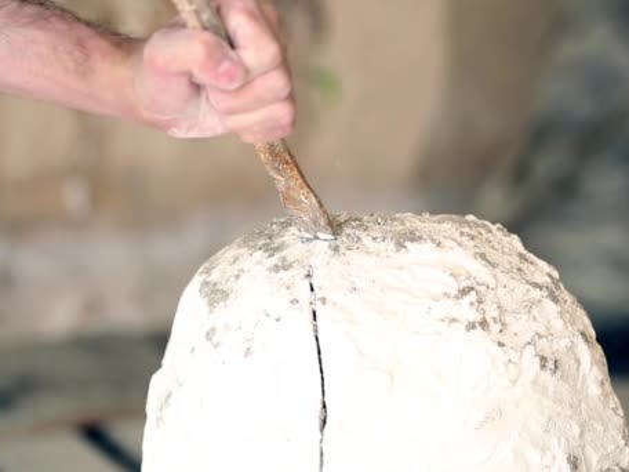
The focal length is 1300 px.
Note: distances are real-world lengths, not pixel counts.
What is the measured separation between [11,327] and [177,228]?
0.53 metres

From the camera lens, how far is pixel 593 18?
349 cm

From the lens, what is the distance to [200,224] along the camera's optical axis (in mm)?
3631

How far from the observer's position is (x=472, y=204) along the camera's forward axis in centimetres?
373

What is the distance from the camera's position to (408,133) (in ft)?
11.9

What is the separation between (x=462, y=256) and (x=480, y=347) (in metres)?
0.13

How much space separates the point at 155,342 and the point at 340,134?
0.78 meters

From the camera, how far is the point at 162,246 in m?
3.62

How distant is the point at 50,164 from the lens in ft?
11.5

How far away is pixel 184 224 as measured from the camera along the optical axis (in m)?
3.62

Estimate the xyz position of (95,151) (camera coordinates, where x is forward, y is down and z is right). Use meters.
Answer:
(3.51, -0.23, -0.59)

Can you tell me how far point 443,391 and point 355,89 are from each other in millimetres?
2320

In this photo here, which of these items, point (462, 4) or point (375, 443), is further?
point (462, 4)

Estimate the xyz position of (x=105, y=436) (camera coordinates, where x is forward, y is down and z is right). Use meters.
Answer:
(3.13, 0.49, -0.51)

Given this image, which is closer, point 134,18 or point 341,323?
point 341,323

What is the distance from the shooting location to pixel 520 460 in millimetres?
1322

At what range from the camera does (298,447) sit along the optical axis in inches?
51.4

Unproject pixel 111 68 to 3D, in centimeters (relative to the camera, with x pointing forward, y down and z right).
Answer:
(149, -19, -23)

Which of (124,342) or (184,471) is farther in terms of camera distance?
(124,342)

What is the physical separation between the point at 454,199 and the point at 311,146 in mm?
461

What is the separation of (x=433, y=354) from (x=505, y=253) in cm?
21
